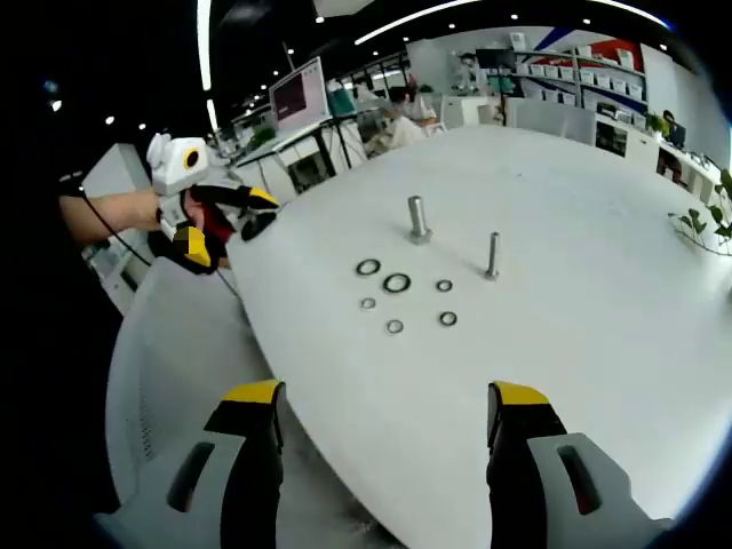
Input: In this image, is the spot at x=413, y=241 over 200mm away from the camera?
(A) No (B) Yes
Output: B
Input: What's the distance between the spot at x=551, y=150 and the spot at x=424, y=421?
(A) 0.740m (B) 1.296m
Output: A
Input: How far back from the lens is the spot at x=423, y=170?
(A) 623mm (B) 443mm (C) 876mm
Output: B
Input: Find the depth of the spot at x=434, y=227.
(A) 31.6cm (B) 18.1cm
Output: A
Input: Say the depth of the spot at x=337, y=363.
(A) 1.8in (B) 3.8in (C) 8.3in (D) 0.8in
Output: C
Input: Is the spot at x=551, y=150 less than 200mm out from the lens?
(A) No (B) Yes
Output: A
